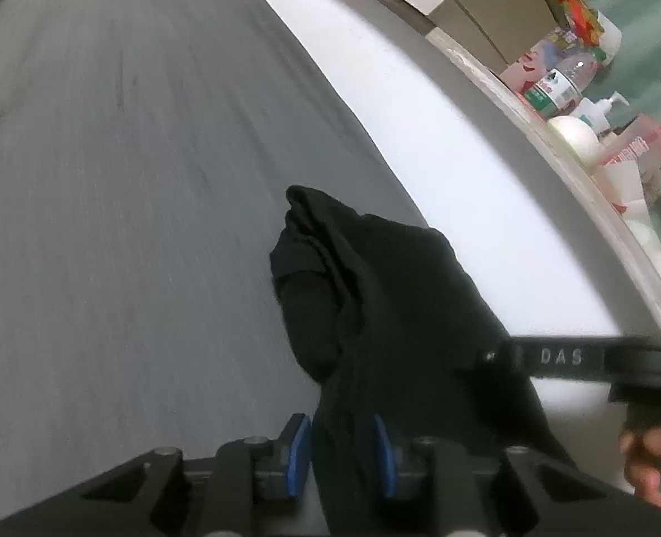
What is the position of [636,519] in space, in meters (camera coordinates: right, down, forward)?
(0.055, 0.043, 0.048)

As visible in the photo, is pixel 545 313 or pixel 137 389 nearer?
pixel 137 389

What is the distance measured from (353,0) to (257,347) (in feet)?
1.792

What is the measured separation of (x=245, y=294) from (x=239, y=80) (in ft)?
0.800

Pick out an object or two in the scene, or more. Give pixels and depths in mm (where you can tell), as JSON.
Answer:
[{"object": "grey bed sheet", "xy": [86, 189], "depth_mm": 173}, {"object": "black garment", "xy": [371, 301]}, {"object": "pump bottle", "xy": [604, 110], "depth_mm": 591}, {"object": "water bottle", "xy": [565, 80]}]

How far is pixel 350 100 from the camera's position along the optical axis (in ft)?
1.634

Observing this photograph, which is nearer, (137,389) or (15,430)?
(15,430)

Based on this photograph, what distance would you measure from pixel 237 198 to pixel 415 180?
241 mm

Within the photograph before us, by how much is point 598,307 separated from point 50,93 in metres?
0.423

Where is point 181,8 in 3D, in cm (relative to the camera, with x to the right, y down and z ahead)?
(-17.4, -31.0, 39.5)

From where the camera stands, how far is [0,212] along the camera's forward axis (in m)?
0.134

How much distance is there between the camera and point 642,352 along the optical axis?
12.6 cm

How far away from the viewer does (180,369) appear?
0.150 m

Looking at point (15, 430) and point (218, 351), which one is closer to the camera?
point (15, 430)

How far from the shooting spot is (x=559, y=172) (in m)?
0.301

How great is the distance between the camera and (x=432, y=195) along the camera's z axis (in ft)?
1.352

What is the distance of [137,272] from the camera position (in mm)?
165

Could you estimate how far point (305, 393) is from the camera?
0.180 metres
